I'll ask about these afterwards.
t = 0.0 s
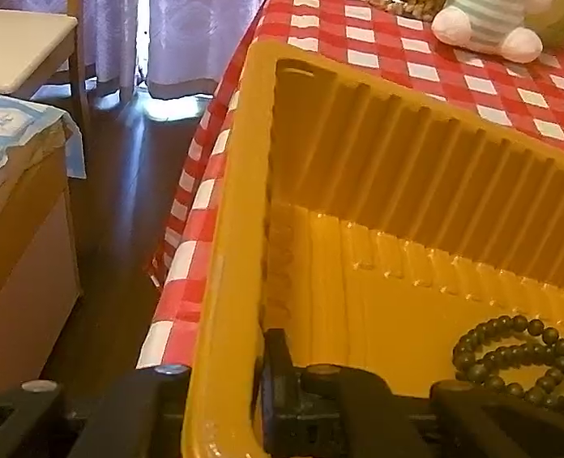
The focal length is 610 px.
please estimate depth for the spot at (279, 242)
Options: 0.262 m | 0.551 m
0.262 m

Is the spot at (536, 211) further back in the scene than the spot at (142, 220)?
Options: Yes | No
No

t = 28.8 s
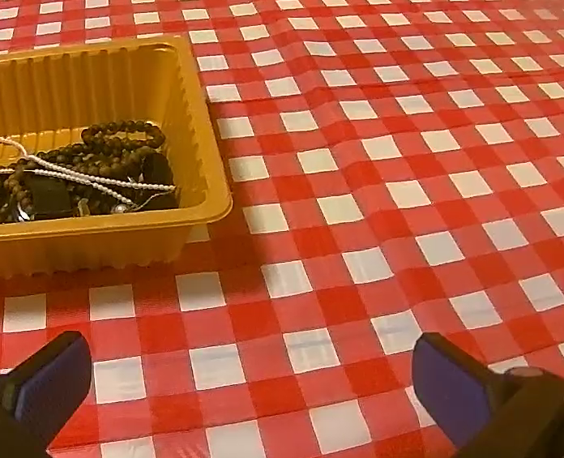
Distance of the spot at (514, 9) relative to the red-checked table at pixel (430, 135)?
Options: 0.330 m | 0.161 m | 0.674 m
0.330 m

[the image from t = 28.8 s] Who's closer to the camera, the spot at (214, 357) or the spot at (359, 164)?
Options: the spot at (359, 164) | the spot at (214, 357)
the spot at (214, 357)

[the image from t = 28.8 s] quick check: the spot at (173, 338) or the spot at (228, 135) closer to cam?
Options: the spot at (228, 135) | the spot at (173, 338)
the spot at (173, 338)

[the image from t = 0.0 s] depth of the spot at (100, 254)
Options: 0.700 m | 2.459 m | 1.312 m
1.312 m

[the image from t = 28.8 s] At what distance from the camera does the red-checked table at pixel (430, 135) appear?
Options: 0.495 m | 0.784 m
0.495 m

